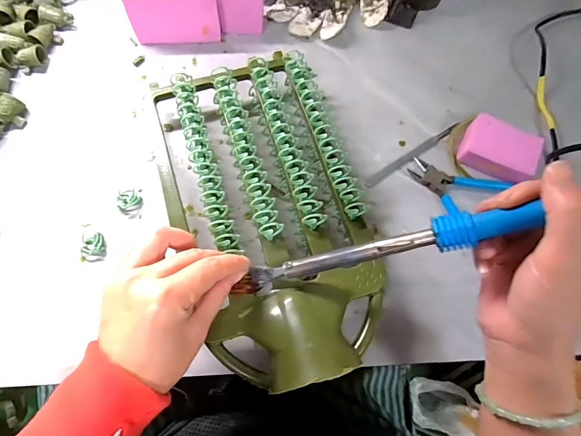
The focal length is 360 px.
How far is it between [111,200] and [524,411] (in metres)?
0.41

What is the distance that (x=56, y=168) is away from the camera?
0.39 m

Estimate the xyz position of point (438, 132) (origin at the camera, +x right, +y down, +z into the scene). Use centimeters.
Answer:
(17.2, -10.0, 43.9)

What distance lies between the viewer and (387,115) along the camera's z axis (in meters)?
0.45

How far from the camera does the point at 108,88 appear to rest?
436 mm

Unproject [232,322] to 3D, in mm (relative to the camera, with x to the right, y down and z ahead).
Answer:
(-51, 91, 311)

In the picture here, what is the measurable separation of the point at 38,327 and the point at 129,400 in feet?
0.63

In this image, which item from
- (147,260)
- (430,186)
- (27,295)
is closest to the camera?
(147,260)

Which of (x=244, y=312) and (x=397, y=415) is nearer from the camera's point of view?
(x=244, y=312)

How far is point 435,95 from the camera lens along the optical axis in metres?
0.47

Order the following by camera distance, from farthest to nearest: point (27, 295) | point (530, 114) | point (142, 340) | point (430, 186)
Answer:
point (530, 114)
point (430, 186)
point (27, 295)
point (142, 340)

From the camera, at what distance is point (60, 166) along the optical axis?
1.298 ft

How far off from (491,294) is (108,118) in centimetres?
43.2

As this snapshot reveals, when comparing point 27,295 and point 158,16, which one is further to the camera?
point 158,16

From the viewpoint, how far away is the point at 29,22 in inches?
17.11

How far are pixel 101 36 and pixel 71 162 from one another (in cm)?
18.6

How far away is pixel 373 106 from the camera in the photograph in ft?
1.50

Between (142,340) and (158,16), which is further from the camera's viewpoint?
(158,16)

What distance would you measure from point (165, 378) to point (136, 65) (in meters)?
0.39

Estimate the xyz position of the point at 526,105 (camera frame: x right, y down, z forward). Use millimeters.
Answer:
(293, -140, 475)

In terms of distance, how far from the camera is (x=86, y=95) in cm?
43.1

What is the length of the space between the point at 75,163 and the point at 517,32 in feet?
1.95

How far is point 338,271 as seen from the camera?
332mm
